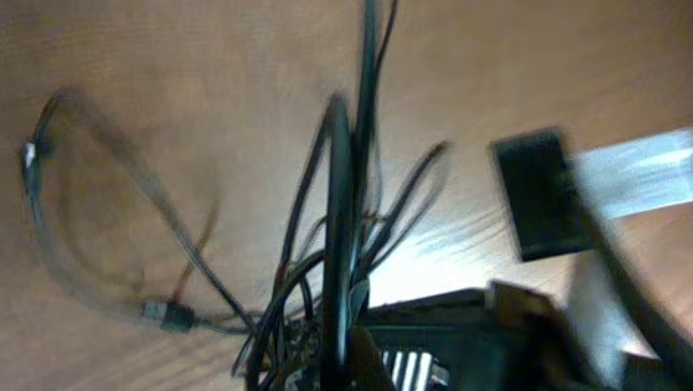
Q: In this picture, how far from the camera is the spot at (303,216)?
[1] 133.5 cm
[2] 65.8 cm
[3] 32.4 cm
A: [3]
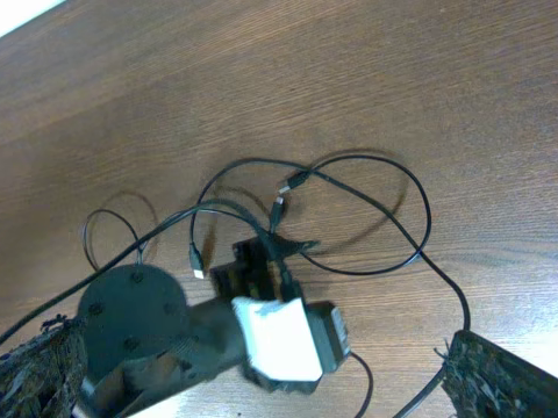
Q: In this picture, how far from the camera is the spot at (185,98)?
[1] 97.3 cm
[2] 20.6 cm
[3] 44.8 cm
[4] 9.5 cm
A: [3]
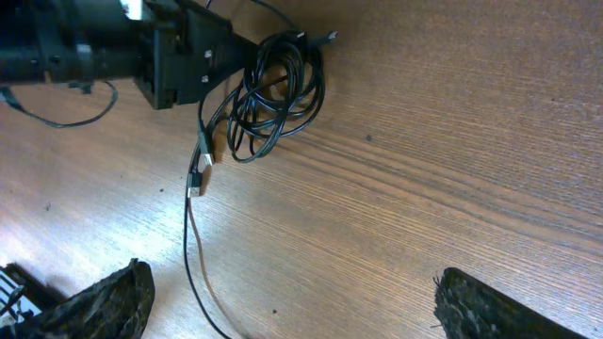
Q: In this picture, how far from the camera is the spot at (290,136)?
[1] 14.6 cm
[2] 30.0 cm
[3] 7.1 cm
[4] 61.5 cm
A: [2]
